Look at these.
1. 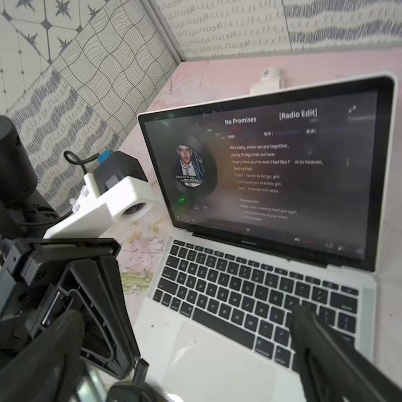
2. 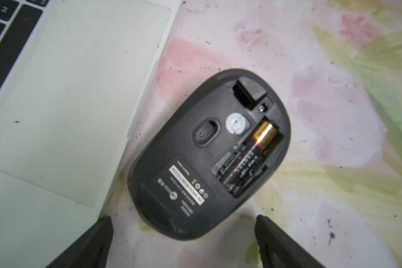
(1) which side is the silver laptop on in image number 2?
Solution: Left.
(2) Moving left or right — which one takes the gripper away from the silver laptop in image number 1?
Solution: Left.
